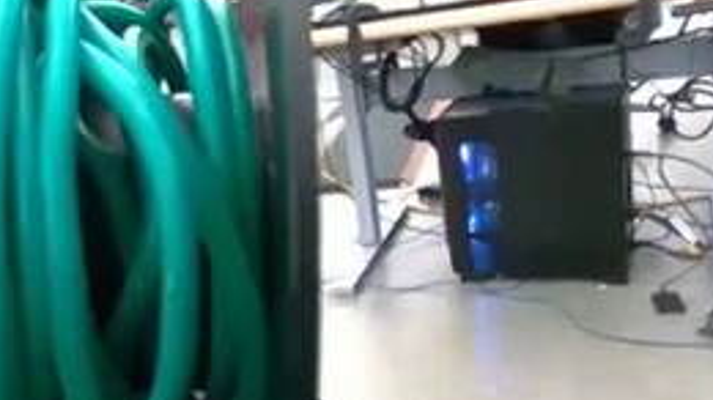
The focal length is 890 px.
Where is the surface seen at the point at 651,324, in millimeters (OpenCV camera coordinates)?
(675, 300, 2266)

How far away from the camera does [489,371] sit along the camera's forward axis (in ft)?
7.014

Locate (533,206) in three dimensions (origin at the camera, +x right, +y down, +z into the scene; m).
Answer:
(0.451, 0.024, 2.520)

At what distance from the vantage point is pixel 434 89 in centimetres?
267.2

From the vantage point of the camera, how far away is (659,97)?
8.998 ft

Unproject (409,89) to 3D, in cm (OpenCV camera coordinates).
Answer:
(13.6, -31.5, 266.3)

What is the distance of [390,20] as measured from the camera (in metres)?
2.298

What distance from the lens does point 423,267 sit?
274.1 centimetres

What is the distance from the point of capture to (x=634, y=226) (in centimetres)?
269.1

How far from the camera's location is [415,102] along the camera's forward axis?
2.668 meters

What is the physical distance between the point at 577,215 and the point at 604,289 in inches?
8.03

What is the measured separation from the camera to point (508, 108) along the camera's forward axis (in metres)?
2.438

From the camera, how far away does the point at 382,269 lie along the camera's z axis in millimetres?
2756

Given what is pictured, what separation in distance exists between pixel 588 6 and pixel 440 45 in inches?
20.04
